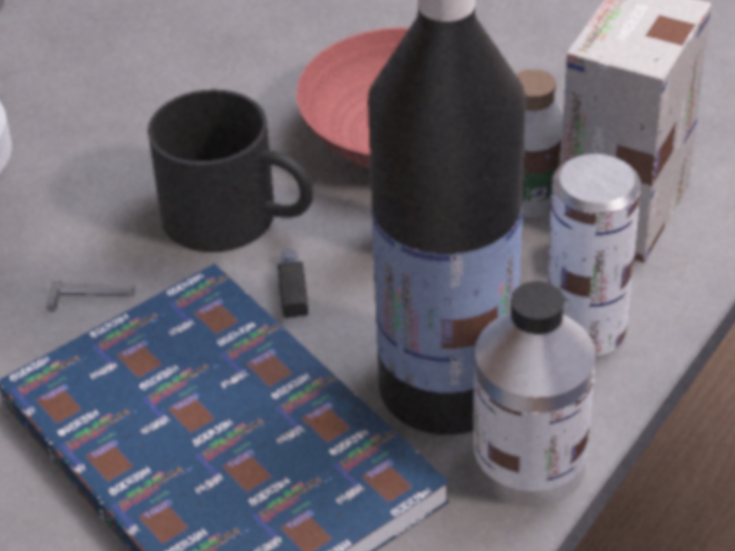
<question>Say how far the box at (x=639, y=95) is from the mug at (x=220, y=188). Give it in cm. Tell me briefly.</question>
<answer>28.8 cm or so.</answer>
<question>What depth does the camera see the hex key at (x=85, y=290) at in cm? Answer in a sentence.</question>
<answer>Its depth is about 118.0 cm.</answer>
<question>Along the viewing direction, how far away is the can at (x=595, y=244) in cm? Tell me briefly.</question>
<answer>105.4 cm, roughly.</answer>
<question>From this vantage point, how far off is the mug at (x=220, y=188) in cm? Tell me briefly.</question>
<answer>About 117.1 cm.</answer>
<question>Give me the depth of the box at (x=639, y=95). Give it in cm. Tell me briefly.</question>
<answer>Approximately 109.6 cm.</answer>
<question>Estimate, in the real 3D scene, the distance from the hex key at (x=85, y=290) to the can at (x=595, y=244). Give it in cm. Tell me briefly.</question>
<answer>About 35.6 cm apart.</answer>
<question>Say the depth of point (x=558, y=153). Give it in cm. Tell me briefly.</question>
<answer>119.8 cm from the camera.</answer>
